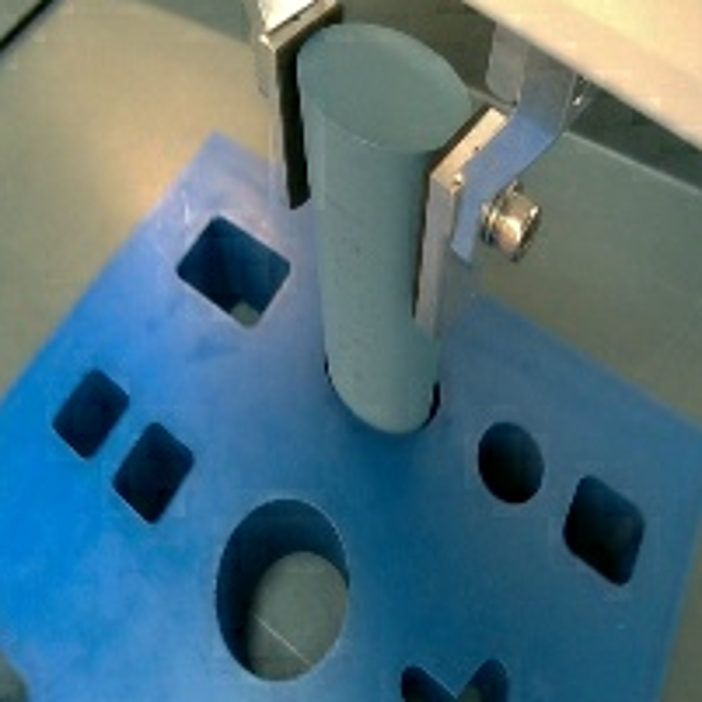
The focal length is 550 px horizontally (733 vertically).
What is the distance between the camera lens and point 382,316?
146 millimetres

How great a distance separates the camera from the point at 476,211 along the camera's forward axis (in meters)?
0.112

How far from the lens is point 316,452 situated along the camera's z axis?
194 mm

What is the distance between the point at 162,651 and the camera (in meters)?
0.170

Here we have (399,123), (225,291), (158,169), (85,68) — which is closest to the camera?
(399,123)

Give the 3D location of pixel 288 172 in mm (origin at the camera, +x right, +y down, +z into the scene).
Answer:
(-16, -35, 142)

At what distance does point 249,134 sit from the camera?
0.334 meters

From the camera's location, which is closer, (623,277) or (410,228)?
(410,228)

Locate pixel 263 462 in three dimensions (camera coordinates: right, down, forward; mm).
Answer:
(-31, 30, 193)

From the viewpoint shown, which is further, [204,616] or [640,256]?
[640,256]

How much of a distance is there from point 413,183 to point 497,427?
10.0 centimetres

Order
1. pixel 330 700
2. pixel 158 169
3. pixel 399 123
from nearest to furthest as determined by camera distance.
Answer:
pixel 399 123, pixel 330 700, pixel 158 169

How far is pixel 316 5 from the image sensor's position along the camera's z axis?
134 mm

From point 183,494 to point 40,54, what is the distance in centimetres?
31.0

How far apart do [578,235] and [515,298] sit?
0.048 meters

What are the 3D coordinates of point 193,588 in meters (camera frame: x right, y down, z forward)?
(-0.051, 0.058, 0.177)

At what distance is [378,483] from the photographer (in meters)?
0.189

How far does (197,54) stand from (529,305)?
25.3 cm

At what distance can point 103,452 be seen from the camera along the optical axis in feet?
0.647

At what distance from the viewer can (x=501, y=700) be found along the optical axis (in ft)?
0.557

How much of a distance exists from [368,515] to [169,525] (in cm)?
6.8

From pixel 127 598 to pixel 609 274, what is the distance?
0.248m

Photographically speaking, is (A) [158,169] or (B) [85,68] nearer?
(A) [158,169]
